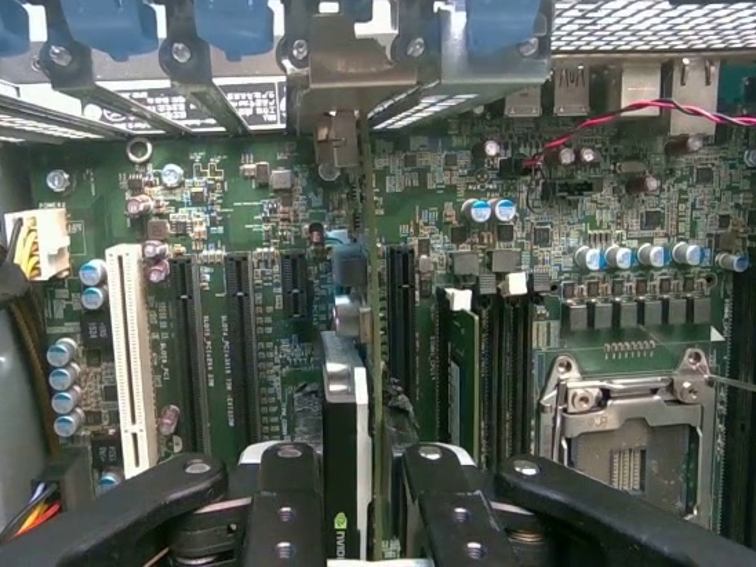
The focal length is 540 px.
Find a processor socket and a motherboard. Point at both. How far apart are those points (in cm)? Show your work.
Processor socket: at (638, 435), depth ≈ 22.7 cm
Motherboard: at (552, 305), depth ≈ 22.1 cm
Offset across the image ≈ 6.8 cm
Depth offset = 22.7 - 22.1 = 0.6 cm
Straight-line distance = √(offset across the image² + depth offset²) = √(6.8² + 0.6²) = 6.8 cm
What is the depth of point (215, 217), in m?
0.211
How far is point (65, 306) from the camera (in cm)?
21.0
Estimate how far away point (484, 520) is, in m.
0.083
